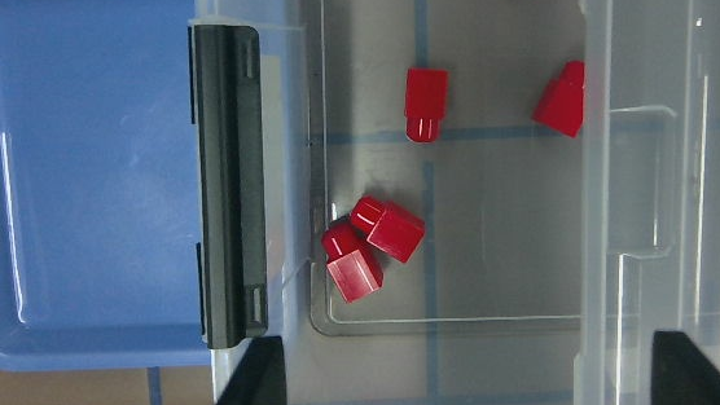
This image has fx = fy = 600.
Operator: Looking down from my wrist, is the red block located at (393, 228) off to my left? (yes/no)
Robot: Yes
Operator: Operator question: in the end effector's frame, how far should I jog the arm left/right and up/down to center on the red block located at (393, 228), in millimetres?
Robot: The in-plane displacement from the gripper axis to the red block located at (393, 228) amounts to 32 mm left and 54 mm down.
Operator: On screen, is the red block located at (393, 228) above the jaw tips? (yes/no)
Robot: Yes.
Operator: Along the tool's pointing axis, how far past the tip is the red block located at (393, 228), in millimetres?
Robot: The forward offset of the red block located at (393, 228) from the gripper's fingertips along the approach axis is 311 mm.
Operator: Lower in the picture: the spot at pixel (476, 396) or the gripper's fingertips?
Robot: The spot at pixel (476, 396) is lower in the picture.
